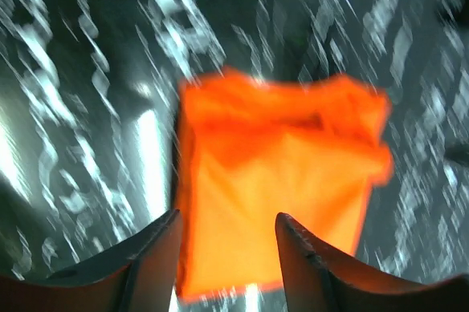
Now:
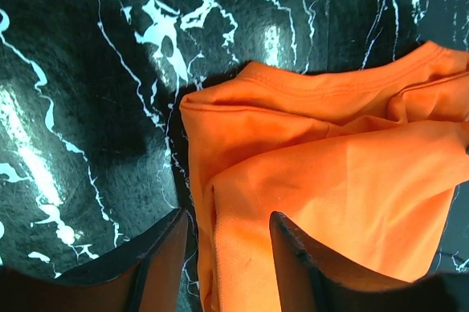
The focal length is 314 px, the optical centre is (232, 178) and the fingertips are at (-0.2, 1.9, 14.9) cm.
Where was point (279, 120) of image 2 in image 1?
[242, 108]
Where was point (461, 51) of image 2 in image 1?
[366, 84]
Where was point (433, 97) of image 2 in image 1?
[348, 113]
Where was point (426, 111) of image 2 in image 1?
[343, 122]
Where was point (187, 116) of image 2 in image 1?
[182, 93]
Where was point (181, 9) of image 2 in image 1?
[184, 25]
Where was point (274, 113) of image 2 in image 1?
[239, 103]
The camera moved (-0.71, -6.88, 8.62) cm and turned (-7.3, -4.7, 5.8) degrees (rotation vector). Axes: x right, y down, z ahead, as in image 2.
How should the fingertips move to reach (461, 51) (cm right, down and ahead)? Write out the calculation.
Match in image 1: (366, 84)
Lens distortion: small
Without the rotation = (366, 84) rotated by (7.3, 4.7, -5.8) degrees = (392, 18)
Shift in x = 392 - 461 = -69 px
Pixels from centre = 392 - 232 = 160 px
Depth = (focal length · move right - pixels from centre · move ahead) / shift = (314 · (-0.71) - 160 · 8.62) / (-69) = (-222.94 - 1379.2) / (-69) = -1602.14 / (-69) = 23.2 cm
Right of the camera ≈ 17.2 cm
Down from the camera ≈ -9.5 cm
From the fingertips = (right, down, depth) - fingertips = (17.2, -9.5, 23.2) - (-0.2, 1.9, 14.9) = (17.4, -11.4, 8.3) cm
If I closed now, would that point be between the fingertips? no
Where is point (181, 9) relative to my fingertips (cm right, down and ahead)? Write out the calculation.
Match in image 1: (184, 25)
Lens distortion: small
Without the rotation = (184, 25) rotated by (7.3, 4.7, -5.8) degrees = (189, -21)
Shift in y = -21 - 9 = -30 px
Pixels from centre = -21 - 178 = -199 px
Depth = (focal length · move down - pixels from centre · move ahead) / shift = (314 · (-6.88) - (-199) · 8.62) / (-30) = (-2160.32 - (-1715.38)) / (-30) = -444.94 / (-30) = 14.8 cm
Right of the camera = (x - centre x) · depth / focal length = (181 - 232) · 14.8 / 314 = -2.4 cm
Down from the camera = (y - centre y) · depth / focal length = (9 - 178) · 14.8 / 314 = -8.0 cm
From the fingertips = (right, down, depth) - fingertips = (-2.4, -8.0, 14.8) - (-0.2, 1.9, 14.9) = (-2.2, -9.9, -0.1) cm
If I closed now, would that point be between the fingertips? no
